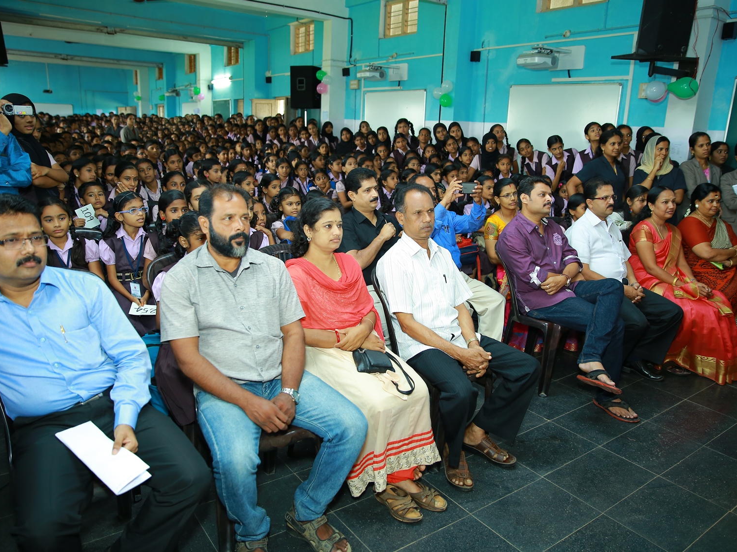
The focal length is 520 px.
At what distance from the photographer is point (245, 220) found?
193cm

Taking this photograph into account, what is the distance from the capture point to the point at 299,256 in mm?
2491

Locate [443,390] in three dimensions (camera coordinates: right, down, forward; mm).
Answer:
(316, 485, 2182)

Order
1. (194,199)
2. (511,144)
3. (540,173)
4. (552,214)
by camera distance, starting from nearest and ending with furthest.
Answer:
(194,199)
(552,214)
(540,173)
(511,144)

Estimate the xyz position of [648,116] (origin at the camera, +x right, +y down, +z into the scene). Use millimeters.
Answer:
(3572, -2037, 6521)

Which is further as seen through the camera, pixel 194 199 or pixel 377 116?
pixel 377 116

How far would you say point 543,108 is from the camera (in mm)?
7928

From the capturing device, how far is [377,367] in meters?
2.08

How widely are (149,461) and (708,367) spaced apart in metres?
3.33

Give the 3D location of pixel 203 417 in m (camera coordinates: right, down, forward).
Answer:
(-0.56, 0.48, 1.78)

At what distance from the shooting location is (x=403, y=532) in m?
1.93

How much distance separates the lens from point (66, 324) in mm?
1687

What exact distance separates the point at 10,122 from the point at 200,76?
1711 cm

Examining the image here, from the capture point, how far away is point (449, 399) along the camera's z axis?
213 centimetres

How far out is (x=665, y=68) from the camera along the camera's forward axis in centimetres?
572

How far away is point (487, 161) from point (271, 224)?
3.97 metres

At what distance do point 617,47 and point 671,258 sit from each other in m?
4.75

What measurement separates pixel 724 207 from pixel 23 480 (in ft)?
16.4

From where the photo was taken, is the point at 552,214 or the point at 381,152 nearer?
the point at 552,214

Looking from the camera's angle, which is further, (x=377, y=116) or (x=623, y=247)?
(x=377, y=116)

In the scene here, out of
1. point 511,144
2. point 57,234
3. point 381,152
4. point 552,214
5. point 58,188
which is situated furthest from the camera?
point 511,144

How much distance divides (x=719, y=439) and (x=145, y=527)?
8.88 ft

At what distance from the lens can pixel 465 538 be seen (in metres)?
1.90
